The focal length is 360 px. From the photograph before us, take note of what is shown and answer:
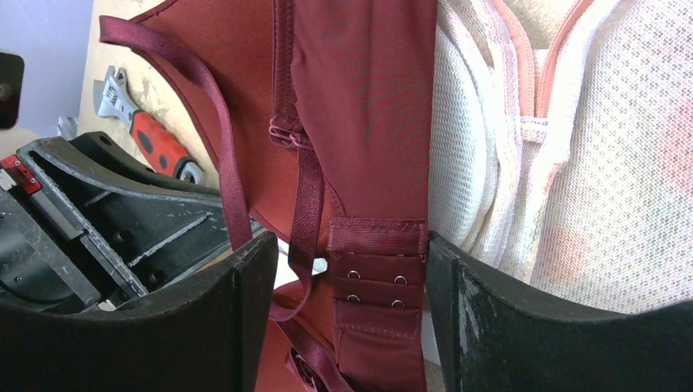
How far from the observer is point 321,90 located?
0.406ft

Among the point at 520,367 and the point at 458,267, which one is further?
the point at 458,267

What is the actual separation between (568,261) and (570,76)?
0.218 feet

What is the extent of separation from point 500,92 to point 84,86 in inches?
21.11

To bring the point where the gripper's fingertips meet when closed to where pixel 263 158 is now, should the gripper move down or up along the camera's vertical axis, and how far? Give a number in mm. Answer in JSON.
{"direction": "up", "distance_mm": 35}

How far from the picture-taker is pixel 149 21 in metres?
0.155

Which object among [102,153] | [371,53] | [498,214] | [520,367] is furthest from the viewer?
[102,153]

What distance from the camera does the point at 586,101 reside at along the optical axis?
12.4 centimetres

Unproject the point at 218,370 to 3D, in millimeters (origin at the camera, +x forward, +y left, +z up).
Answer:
(86, 33, -41)

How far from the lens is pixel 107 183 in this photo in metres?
0.181

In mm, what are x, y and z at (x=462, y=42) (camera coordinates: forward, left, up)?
(133, -41, 60)

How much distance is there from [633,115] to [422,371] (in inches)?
4.60

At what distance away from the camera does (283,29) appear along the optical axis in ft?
0.407

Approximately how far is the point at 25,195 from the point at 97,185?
0.111 feet

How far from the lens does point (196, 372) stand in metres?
0.074

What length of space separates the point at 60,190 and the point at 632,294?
0.826 ft

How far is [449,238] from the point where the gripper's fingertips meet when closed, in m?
0.043

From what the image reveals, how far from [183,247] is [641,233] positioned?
213 mm

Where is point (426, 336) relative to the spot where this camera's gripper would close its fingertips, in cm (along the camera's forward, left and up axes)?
(1.7, -3.6, -4.8)

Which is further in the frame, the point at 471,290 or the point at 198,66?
the point at 198,66

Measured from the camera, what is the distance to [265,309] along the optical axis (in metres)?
0.129

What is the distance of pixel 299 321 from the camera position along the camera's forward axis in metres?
0.165

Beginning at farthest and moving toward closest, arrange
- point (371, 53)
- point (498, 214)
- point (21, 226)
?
1. point (21, 226)
2. point (498, 214)
3. point (371, 53)

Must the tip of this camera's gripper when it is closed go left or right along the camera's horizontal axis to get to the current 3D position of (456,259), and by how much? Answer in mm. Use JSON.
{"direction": "right", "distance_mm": 33}

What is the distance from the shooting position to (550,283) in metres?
0.135

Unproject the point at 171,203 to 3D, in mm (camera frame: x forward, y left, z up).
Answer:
(197, 102, -1)

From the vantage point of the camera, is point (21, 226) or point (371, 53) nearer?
point (371, 53)
